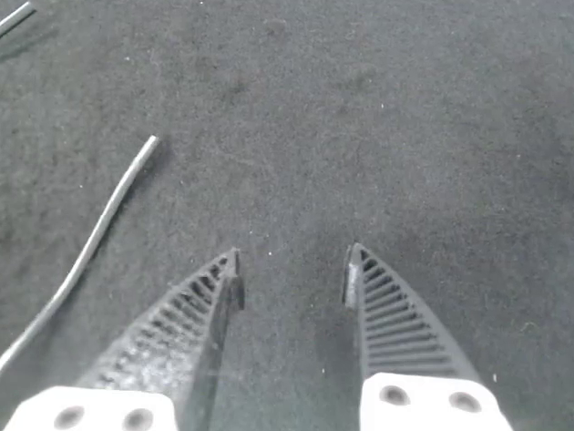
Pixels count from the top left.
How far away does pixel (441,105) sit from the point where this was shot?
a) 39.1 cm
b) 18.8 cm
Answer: b
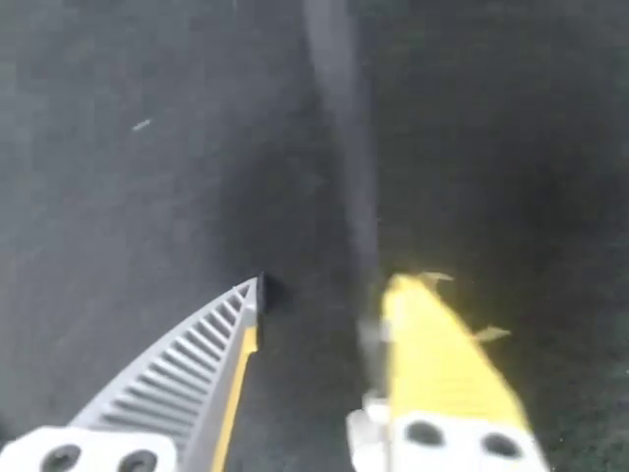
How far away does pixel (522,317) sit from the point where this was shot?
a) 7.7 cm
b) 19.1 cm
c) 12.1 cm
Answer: c
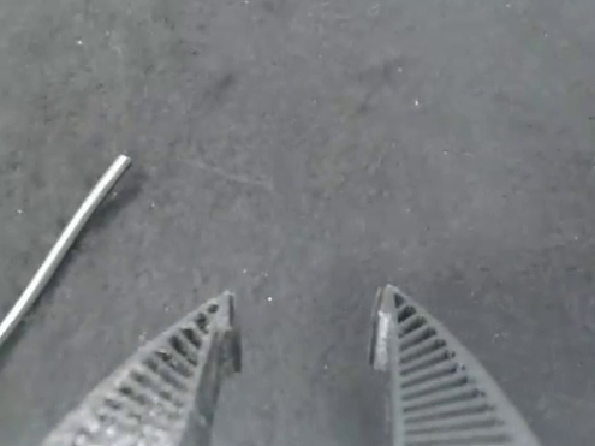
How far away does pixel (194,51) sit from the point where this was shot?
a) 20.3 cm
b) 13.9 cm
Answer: a
